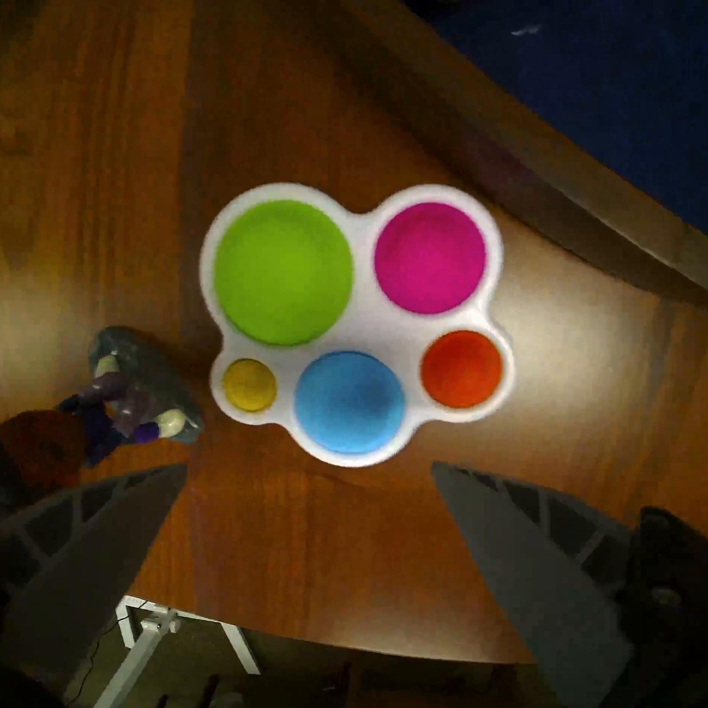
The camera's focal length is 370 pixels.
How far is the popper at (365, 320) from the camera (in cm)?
15.8
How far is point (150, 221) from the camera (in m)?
0.164
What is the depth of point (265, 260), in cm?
15.2
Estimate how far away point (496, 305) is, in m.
0.146
